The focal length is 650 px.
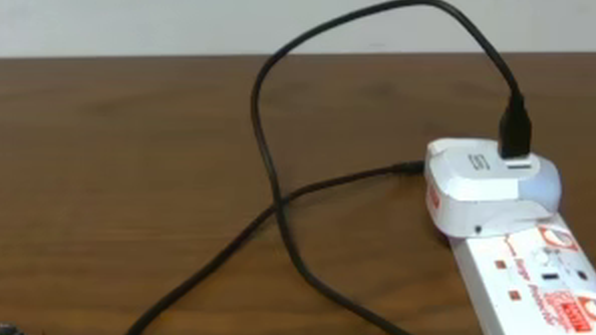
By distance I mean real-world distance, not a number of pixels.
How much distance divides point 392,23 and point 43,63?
324 millimetres

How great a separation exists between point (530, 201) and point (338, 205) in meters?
0.125

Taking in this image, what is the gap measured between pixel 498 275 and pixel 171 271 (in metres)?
0.175

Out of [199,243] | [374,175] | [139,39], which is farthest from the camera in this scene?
[139,39]

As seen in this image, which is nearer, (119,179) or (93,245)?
(93,245)

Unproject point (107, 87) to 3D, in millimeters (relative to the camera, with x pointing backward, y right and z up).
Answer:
(-562, -159, 68)

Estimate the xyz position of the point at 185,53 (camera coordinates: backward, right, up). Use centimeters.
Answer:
(-61.9, -10.4, 10.8)

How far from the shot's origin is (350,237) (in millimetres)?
388

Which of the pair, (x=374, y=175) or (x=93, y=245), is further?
(x=374, y=175)

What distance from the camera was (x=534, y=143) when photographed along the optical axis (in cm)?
48.0

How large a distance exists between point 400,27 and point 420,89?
0.089 m

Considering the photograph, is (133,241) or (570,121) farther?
(570,121)

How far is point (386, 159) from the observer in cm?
46.1

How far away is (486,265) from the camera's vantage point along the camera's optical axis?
330 mm

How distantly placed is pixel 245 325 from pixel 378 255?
8.9 cm

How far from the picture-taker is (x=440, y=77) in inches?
22.69

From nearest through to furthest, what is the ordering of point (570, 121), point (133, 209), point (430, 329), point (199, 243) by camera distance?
point (430, 329)
point (199, 243)
point (133, 209)
point (570, 121)

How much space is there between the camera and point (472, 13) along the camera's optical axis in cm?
60.8

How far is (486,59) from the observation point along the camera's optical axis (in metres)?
0.611

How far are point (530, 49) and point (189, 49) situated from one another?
0.332 m

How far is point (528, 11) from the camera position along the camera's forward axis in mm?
608

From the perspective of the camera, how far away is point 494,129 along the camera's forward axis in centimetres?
49.8

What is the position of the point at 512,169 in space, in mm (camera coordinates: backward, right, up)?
(-343, 116, -1)
